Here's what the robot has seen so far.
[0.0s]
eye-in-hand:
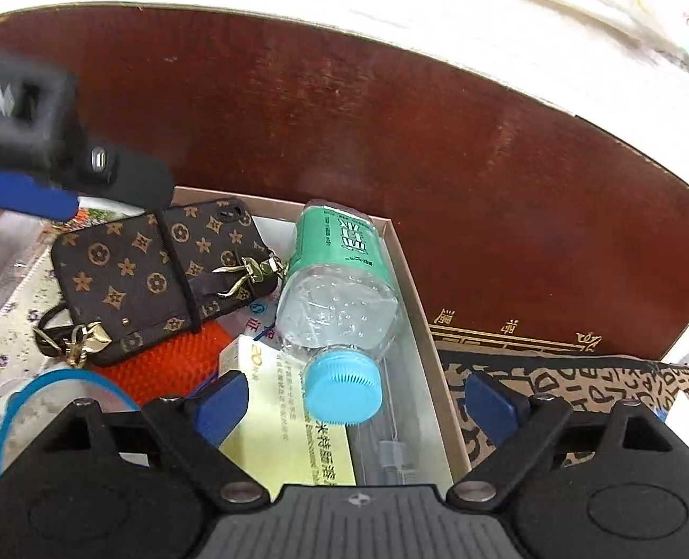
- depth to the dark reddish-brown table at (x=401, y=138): 10.7in
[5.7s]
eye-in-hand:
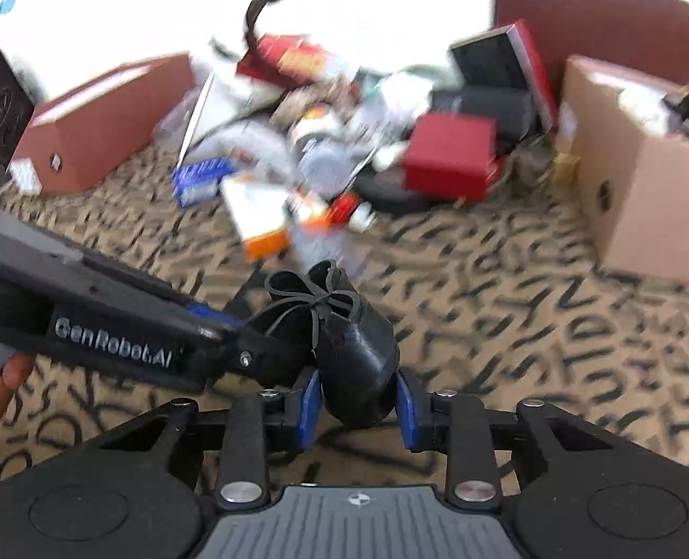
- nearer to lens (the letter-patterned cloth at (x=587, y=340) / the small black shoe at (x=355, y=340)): The small black shoe
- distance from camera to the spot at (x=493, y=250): 10.9in
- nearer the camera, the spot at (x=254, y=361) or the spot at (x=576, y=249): The spot at (x=254, y=361)
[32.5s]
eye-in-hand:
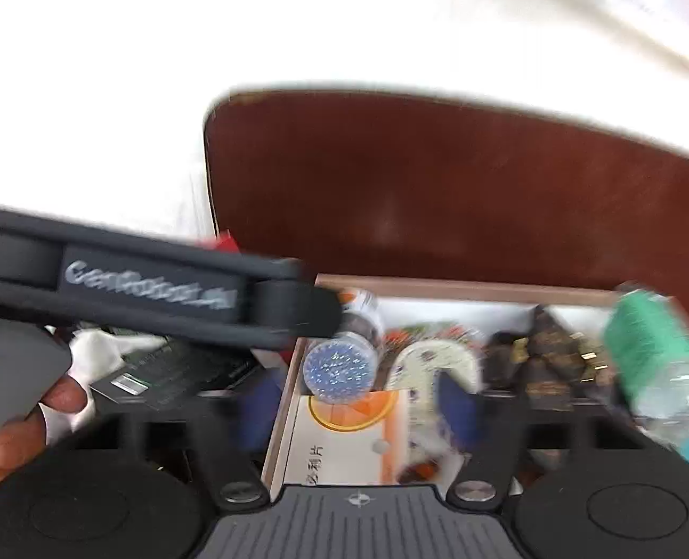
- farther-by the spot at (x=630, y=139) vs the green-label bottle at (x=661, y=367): 1.4in
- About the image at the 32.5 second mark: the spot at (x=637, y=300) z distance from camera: 9.0in
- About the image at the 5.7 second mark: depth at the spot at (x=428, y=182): 11.8in
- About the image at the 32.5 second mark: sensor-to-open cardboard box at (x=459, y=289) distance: 10.9in
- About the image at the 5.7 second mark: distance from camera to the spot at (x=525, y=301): 9.4in
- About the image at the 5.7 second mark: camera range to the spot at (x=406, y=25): 16.8in
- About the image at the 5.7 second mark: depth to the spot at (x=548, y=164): 12.2in
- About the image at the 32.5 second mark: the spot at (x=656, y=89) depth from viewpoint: 8.0in
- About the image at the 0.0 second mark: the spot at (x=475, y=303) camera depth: 14.4in
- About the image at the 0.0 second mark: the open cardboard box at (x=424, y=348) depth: 7.6in
